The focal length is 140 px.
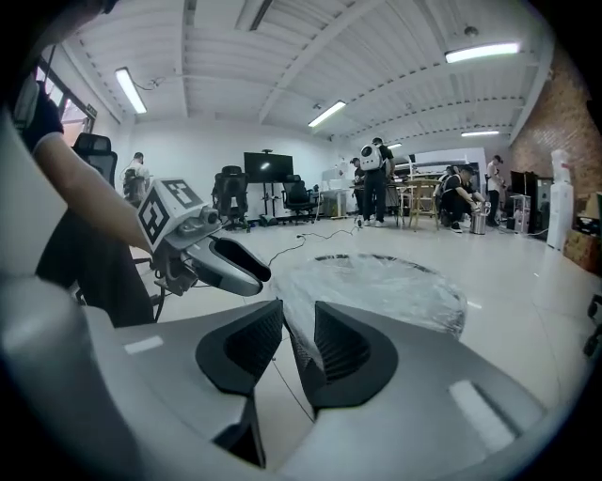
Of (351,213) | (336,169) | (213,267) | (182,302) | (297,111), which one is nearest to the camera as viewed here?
(213,267)

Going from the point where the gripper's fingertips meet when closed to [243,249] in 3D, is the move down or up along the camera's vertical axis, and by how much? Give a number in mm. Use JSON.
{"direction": "up", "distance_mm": 31}

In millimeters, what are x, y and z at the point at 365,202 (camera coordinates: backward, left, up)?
(-2230, -1100, 561)

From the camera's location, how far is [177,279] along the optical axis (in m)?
0.16

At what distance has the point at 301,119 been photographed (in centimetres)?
332.5

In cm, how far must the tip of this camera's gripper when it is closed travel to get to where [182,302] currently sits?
72.1

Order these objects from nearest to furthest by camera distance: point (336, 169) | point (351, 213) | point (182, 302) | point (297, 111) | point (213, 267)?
point (213, 267) → point (182, 302) → point (297, 111) → point (336, 169) → point (351, 213)

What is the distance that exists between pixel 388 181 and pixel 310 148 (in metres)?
3.00

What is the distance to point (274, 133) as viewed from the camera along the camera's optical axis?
3409 mm

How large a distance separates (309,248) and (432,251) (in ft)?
3.45

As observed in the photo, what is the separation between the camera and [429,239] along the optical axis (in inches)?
48.86

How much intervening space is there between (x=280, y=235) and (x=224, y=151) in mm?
2651

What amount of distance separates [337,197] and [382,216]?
2.06 meters

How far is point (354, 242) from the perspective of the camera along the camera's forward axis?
134.9 cm

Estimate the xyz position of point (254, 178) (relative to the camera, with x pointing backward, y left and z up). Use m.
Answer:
(-3.027, 1.038, 1.296)

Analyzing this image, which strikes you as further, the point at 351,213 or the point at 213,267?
the point at 351,213

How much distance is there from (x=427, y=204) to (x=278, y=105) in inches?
211.43

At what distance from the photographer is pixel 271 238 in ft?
5.87

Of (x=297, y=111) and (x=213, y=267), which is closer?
(x=213, y=267)

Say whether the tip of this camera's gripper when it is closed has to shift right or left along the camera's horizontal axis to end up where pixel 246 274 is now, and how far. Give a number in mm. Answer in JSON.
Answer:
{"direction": "left", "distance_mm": 60}

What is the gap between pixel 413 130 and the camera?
3.27 metres

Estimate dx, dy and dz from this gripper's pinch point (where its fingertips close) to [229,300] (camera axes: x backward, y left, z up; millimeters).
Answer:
(-449, 306, -232)

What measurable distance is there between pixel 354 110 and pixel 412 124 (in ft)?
6.66

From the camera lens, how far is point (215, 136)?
2.66 metres

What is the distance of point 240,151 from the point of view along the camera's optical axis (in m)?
3.03

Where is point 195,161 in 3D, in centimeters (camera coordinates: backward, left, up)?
(-252.3, 233.8, 166.8)

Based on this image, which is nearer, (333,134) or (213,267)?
(213,267)
